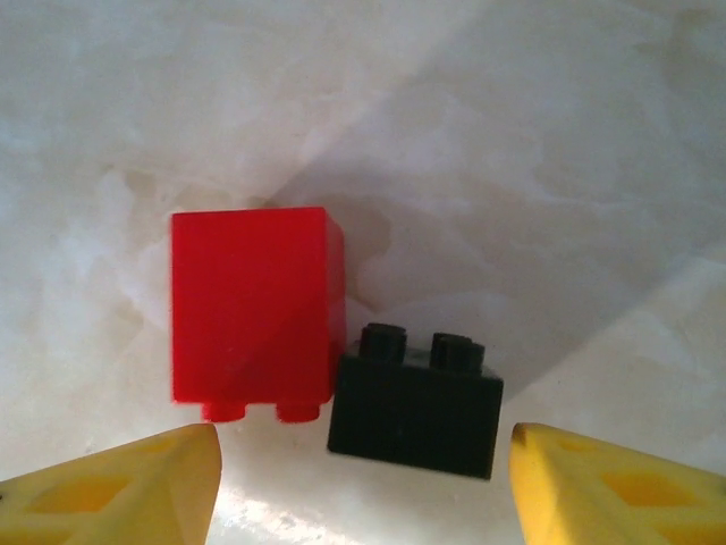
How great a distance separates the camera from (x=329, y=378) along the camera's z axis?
0.088 metres

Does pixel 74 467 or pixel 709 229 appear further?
pixel 709 229

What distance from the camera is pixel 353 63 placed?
121mm

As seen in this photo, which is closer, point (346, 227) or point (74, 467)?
point (74, 467)

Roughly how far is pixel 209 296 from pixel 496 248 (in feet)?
0.234

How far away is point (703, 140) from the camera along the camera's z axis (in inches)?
4.44

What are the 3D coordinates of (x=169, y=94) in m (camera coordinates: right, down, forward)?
(-0.054, -0.051, 0.124)

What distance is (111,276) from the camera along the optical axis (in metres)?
0.123

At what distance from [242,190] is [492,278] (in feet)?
0.233

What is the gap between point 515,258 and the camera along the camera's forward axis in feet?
0.377

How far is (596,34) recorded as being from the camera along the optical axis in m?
0.116

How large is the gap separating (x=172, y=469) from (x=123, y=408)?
0.060 m

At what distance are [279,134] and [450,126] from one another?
0.151ft

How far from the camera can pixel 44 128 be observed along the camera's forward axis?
0.127 metres

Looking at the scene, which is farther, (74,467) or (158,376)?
(158,376)

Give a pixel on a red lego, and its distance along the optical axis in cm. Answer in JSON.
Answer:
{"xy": [255, 313], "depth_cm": 8.7}

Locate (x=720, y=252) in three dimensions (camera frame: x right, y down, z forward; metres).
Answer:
(0.090, -0.006, 0.111)

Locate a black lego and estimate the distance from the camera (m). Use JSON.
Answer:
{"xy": [416, 399], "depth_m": 0.085}

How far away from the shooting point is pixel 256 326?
3.43 inches
